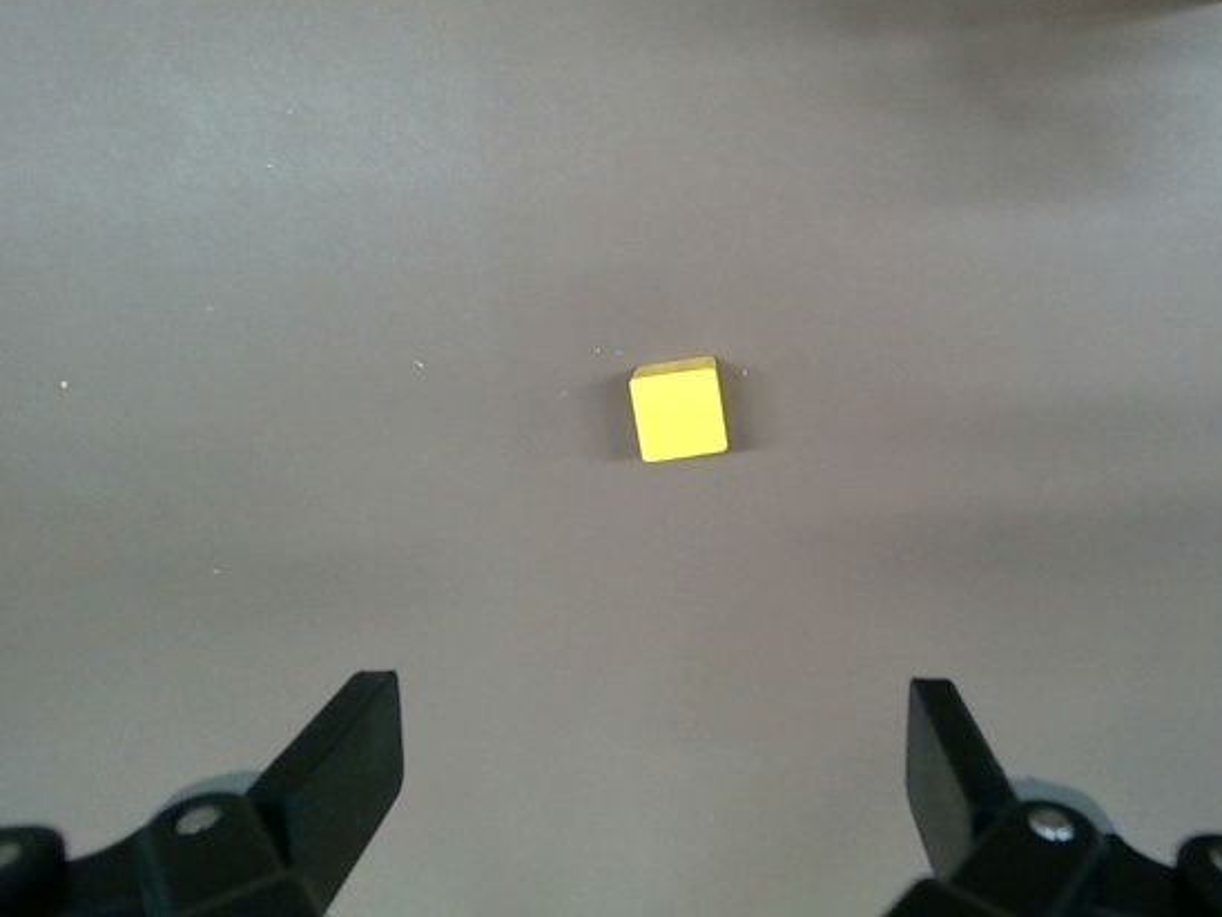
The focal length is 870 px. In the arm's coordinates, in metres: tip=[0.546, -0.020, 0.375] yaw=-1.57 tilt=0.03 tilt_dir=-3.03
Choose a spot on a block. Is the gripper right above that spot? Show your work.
Block: pixel (681, 411)
Where the gripper would land: (692, 407)
Error right in the image: about -0.006 m
Error up in the image: about -0.003 m
Image right, in the arm's axes = (cos(yaw), sin(yaw)) = (cos(-1.57), sin(-1.57)) = (0.001, -1.000)
Image up, in the arm's axes = (-sin(yaw), cos(yaw)) = (1.000, 0.001)
Move = error right * image right + error up * image up = -0.006 * (0.001, -1.000) + (-0.003) * (1.000, 0.001) = (-0.003, 0.006) m
Target = tip + move = (0.546, -0.020) + (-0.003, 0.006) = (0.543, -0.014) m
Distance to move = sqrt((-0.003)^2 + 0.006^2) = 0.007 m
Lined up (within 0.02 m)? 0.007 < 0.02, so yes
